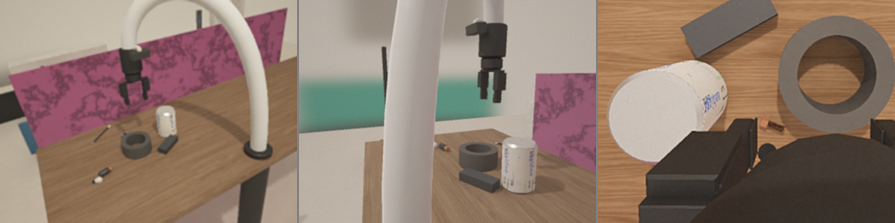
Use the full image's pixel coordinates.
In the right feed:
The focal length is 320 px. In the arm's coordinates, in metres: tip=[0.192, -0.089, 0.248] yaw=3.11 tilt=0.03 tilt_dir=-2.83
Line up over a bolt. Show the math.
Bolt: pixel (773, 125)
Where the gripper would land: (799, 83)
Error right in the image ≈ -0.028 m
Error up in the image ≈ -0.045 m
Image right, in the arm's axes = (cos(yaw), sin(yaw)) = (cos(3.11), sin(3.11)) = (-1.000, 0.032)
Image up, in the arm's axes = (-sin(yaw), cos(yaw)) = (-0.032, -1.000)
Move = error right × image right + error up × image up = -0.028 × (-1.000, 0.032) + (-0.045) × (-0.032, -1.000) = (0.029, 0.044) m
New position = tip + move = (0.192, -0.089) + (0.029, 0.044) = (0.221, -0.045) m
Distance to move = √(0.029² + 0.044²) = 0.053 m
Lined up already (within 0.02 m)? 0.053 ≥ 0.02, so no
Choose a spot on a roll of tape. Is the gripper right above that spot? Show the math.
Roll of tape: pixel (865, 94)
Where the gripper would land: (799, 83)
Error right in the image ≈ 0.066 m
Error up in the image ≈ -0.006 m
Image right, in the arm's axes = (cos(yaw), sin(yaw)) = (cos(3.11), sin(3.11)) = (-1.000, 0.032)
Image up, in the arm's axes = (-sin(yaw), cos(yaw)) = (-0.032, -1.000)
Move = error right × image right + error up × image up = 0.066 × (-1.000, 0.032) + (-0.006) × (-0.032, -1.000) = (-0.066, 0.008) m
New position = tip + move = (0.192, -0.089) + (-0.066, 0.008) = (0.126, -0.081) m
Distance to move = √((-0.066)² + 0.008²) = 0.066 m
Lined up (within 0.02 m)? 0.066 ≥ 0.02, so no
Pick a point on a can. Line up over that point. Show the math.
Can: pixel (664, 108)
Where the gripper would land: (799, 83)
Error right in the image ≈ -0.106 m
Error up in the image ≈ -0.004 m
Image right, in the arm's axes = (cos(yaw), sin(yaw)) = (cos(3.11), sin(3.11)) = (-1.000, 0.032)
Image up, in the arm's axes = (-sin(yaw), cos(yaw)) = (-0.032, -1.000)
Move = error right × image right + error up × image up = -0.106 × (-1.000, 0.032) + (-0.004) × (-0.032, -1.000) = (0.106, 0.001) m
New position = tip + move = (0.192, -0.089) + (0.106, 0.001) = (0.298, -0.088) m
Distance to move = √(0.106² + 0.001²) = 0.106 m
Lined up already (within 0.02 m)? 0.106 ≥ 0.02, so no
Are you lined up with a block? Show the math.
Block: pixel (729, 21)
Where the gripper would land: (799, 83)
Error right in the image ≈ -0.072 m
Error up in the image ≈ 0.066 m
Image right, in the arm's axes = (cos(yaw), sin(yaw)) = (cos(3.11), sin(3.11)) = (-1.000, 0.032)
Image up, in the arm's axes = (-sin(yaw), cos(yaw)) = (-0.032, -1.000)
Move = error right × image right + error up × image up = -0.072 × (-1.000, 0.032) + 0.066 × (-0.032, -1.000) = (0.070, -0.068) m
New position = tip + move = (0.192, -0.089) + (0.070, -0.068) = (0.262, -0.157) m
Distance to move = √(0.070² + (-0.068)²) = 0.098 m
Lined up (within 0.02 m)? 0.098 ≥ 0.02, so no
